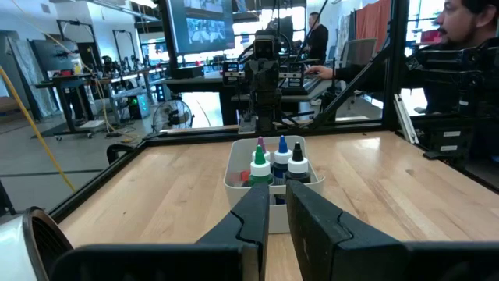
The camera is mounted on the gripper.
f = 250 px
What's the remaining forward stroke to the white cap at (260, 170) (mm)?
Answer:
Roughly 214 mm
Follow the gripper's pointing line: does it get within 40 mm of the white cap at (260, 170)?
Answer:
Nope
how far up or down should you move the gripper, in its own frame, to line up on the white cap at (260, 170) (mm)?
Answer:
Down 97 mm
